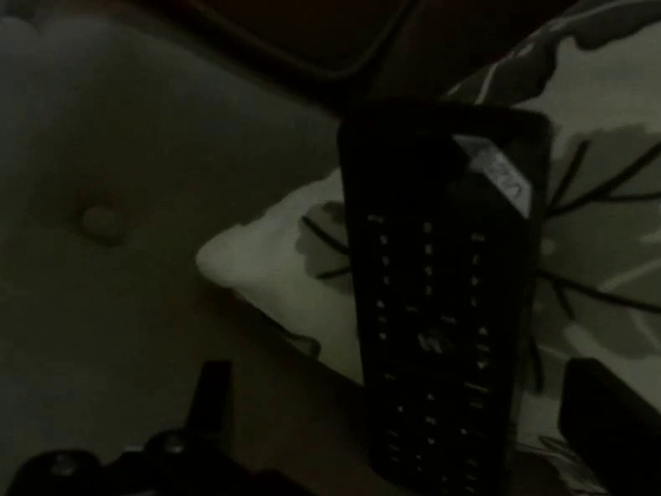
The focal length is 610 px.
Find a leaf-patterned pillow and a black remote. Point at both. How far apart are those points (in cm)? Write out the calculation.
Leaf-patterned pillow: at (651, 250), depth ≈ 18.0 cm
Black remote: at (446, 309), depth ≈ 19.1 cm
Gap across the image ≈ 6.0 cm
Depth gap = 19.1 − 18.0 = 1.1 cm
Distance = √(gap across the image² + depth gap²) = √(6.0² + 1.1²) = 6.1 cm
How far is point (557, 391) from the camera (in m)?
0.223
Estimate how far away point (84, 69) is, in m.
0.305
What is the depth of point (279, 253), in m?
0.240
